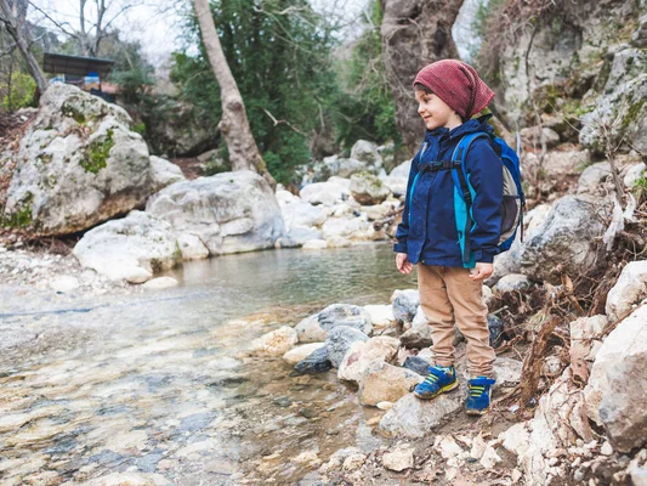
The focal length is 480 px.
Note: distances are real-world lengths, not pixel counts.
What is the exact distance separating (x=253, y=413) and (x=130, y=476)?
71 cm

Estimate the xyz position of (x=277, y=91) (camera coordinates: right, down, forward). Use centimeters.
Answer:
(-135, -446, 1435)

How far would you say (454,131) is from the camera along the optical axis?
6.70 feet

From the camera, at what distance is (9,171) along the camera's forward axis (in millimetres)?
7875

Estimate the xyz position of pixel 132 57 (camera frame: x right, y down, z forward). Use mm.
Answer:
(-7804, -7592, 20091)

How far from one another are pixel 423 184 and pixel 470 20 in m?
15.9

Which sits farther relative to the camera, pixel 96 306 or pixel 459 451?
pixel 96 306

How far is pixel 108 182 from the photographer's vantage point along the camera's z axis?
7.60 meters

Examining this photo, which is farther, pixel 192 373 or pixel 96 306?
pixel 96 306

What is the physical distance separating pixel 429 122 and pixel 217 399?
5.92 ft

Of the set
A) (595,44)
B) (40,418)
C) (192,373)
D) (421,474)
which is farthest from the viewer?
(595,44)

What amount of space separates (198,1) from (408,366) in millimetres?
11804

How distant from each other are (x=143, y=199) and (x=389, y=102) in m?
13.8

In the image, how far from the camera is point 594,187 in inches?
177

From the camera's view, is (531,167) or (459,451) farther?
(531,167)

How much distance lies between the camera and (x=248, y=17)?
13427 mm

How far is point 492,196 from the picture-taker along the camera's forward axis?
192 cm

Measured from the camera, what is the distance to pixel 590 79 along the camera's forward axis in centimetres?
952

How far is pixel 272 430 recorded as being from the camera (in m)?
2.26

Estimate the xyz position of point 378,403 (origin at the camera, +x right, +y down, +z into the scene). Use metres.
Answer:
(0.27, 0.79, 2.38)

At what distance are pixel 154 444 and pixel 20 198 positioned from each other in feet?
20.2

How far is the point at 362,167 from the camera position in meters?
18.5

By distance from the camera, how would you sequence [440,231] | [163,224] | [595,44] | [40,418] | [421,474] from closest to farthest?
[421,474] < [440,231] < [40,418] < [163,224] < [595,44]
